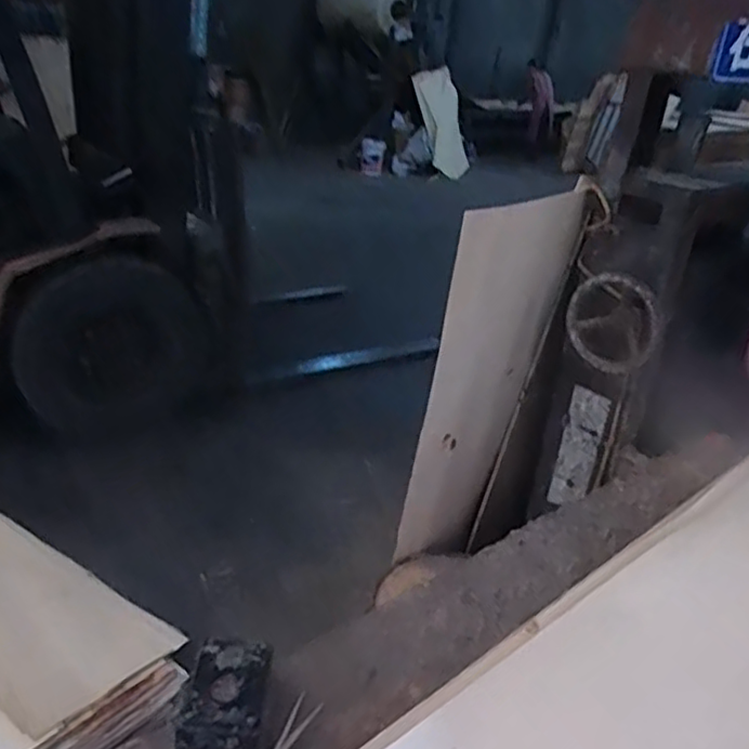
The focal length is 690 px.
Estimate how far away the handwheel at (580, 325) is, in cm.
113.3
